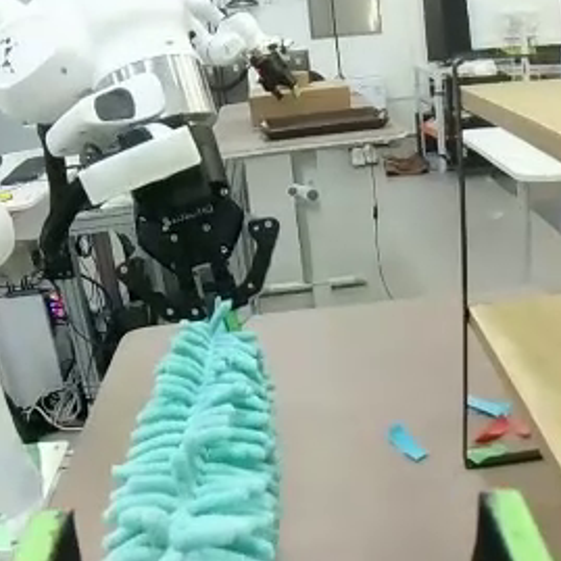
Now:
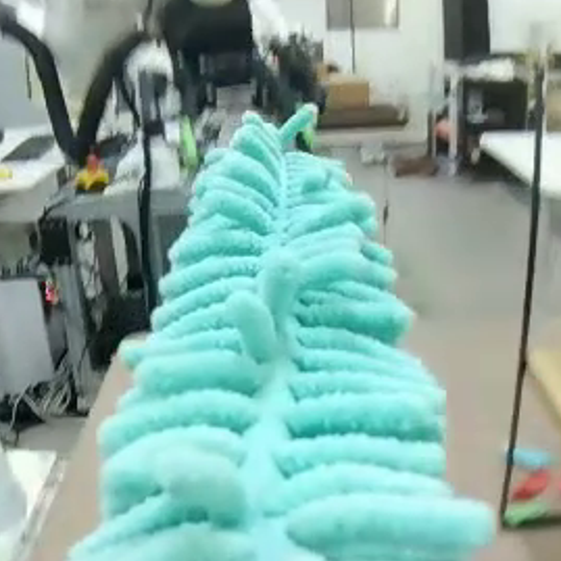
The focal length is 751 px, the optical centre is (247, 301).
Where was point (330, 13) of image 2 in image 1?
[313, 23]
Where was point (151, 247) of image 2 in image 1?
[148, 258]
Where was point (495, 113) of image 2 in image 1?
hidden
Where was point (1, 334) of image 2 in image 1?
[9, 349]
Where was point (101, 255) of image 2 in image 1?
[102, 268]
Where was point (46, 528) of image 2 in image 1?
[62, 494]
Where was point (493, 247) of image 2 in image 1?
[484, 240]
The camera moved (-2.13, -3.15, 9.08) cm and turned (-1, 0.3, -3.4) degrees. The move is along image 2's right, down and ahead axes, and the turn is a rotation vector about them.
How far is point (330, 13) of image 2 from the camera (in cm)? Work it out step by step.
Match in image 1: (313, 23)
Lens distortion: too large to triangulate
Depth by eye: about 560.8 cm
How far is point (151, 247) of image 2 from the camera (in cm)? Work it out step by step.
Match in image 1: (148, 258)
Lens distortion: small
Corrected for the turn = (148, 258) rotated by (1, -0.3, 3.4) degrees = (147, 239)
Disparity in y = 239 - 247 = -8 px, too small to triangulate
Depth by eye: about 217.3 cm
